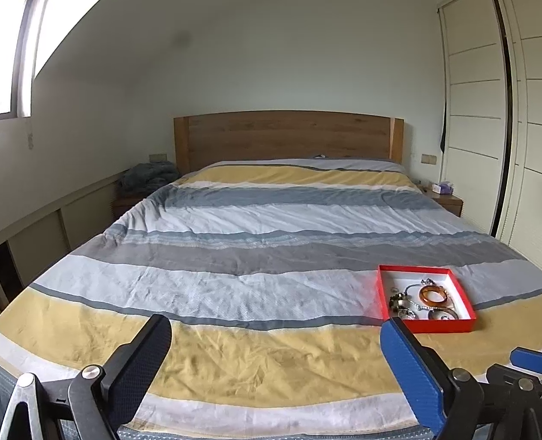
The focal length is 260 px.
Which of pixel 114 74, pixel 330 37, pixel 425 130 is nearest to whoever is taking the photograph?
pixel 114 74

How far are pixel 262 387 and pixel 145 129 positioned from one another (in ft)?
7.33

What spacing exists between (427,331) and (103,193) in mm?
2046

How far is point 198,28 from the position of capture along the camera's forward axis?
5.757 feet

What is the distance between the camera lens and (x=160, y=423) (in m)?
0.26

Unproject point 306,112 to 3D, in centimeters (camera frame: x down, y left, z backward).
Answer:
(-84.0, -26.9, -192.8)

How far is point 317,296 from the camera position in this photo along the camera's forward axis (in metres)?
0.56

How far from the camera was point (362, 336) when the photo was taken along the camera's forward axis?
43.0 cm

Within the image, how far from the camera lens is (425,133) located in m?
1.99

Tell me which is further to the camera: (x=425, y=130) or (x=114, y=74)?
(x=425, y=130)

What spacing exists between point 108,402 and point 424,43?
2.77 metres

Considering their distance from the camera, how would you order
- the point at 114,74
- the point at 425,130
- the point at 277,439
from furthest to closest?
1. the point at 425,130
2. the point at 114,74
3. the point at 277,439

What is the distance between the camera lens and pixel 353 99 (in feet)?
6.31

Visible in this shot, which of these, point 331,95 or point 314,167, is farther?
point 331,95

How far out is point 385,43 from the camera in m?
1.75

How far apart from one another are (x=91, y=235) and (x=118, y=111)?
3.340ft

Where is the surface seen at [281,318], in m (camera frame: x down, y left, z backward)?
(0.192, -0.020, -0.493)

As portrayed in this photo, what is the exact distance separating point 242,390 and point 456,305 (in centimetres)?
50.5

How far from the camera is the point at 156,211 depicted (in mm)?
1138

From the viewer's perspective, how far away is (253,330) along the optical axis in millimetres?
463

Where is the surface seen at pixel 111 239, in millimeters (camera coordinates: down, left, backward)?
(59, 572, -826)

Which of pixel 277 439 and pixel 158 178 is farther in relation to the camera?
pixel 158 178

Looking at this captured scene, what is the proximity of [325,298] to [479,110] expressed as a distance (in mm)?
2024
